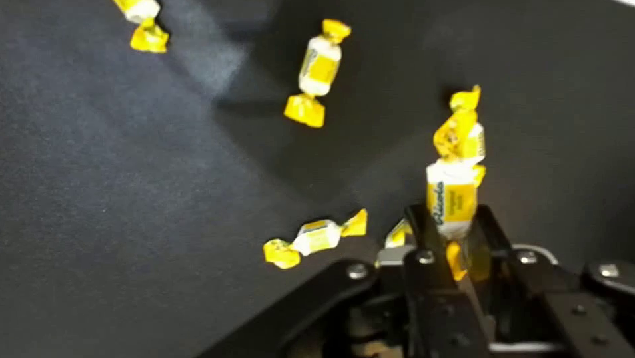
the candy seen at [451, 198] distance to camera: 15.8 cm
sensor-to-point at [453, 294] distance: 10.1 cm
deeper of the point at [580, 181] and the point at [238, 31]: The point at [580, 181]
